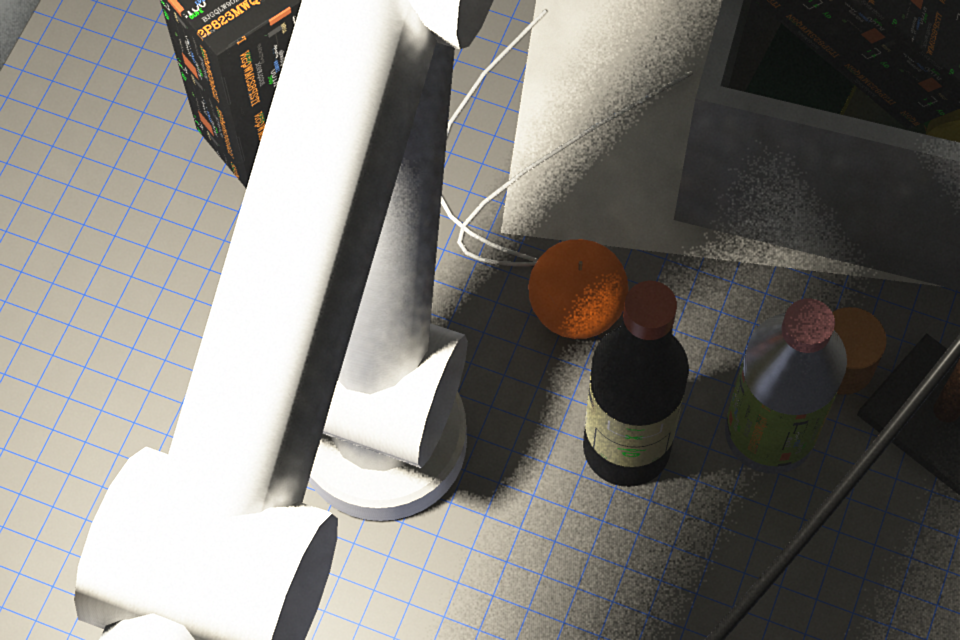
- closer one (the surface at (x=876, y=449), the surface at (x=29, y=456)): The surface at (x=876, y=449).
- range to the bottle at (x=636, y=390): 1.2 metres.
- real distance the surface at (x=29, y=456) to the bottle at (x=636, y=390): 0.4 metres.
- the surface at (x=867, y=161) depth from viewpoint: 1.2 metres.
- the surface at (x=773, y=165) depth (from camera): 1.3 metres.
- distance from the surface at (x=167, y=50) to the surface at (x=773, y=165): 0.5 metres.
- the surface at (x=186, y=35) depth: 1.3 metres.
